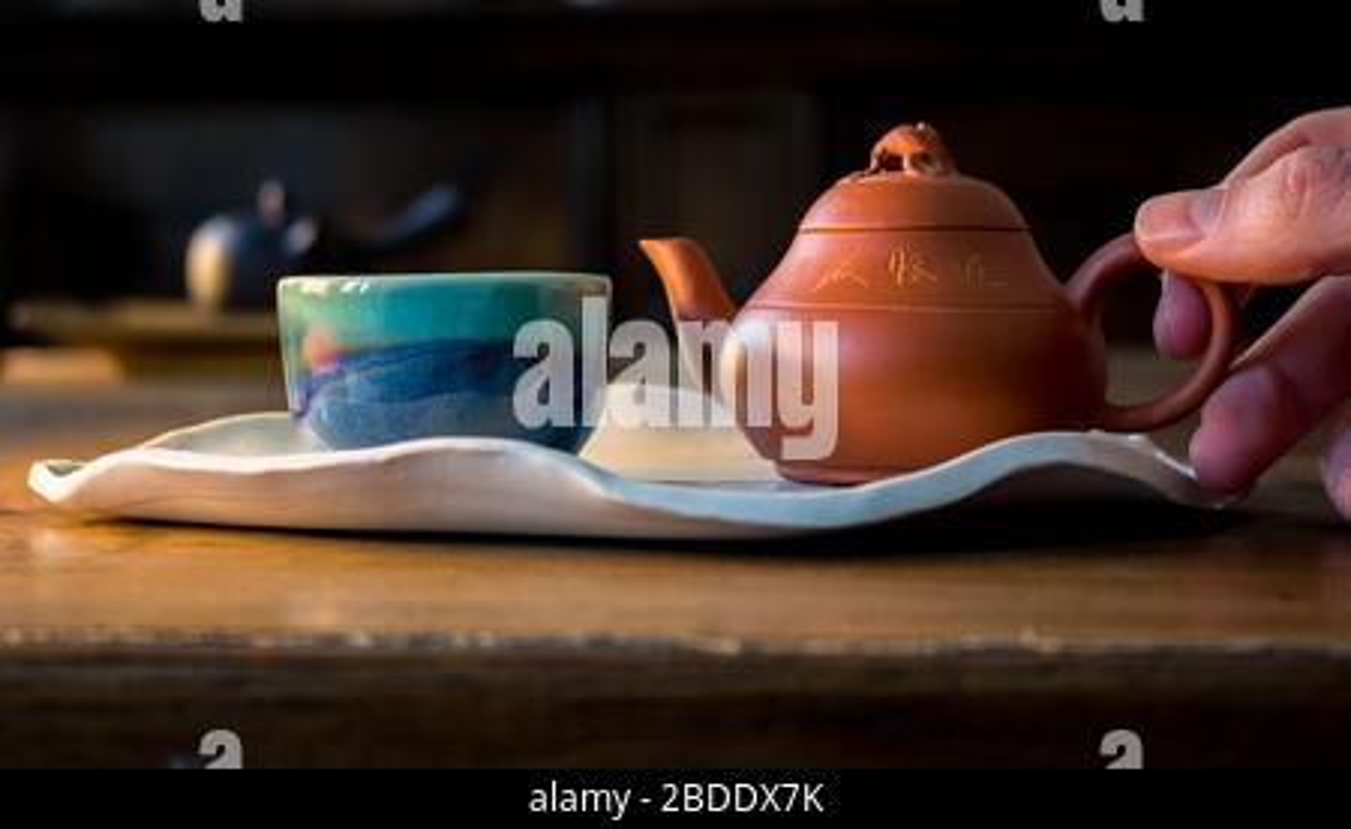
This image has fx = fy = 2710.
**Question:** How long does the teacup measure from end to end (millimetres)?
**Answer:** 67

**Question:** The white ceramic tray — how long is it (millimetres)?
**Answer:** 245

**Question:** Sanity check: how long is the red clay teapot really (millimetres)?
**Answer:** 128

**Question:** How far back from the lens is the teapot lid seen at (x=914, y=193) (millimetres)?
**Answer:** 619

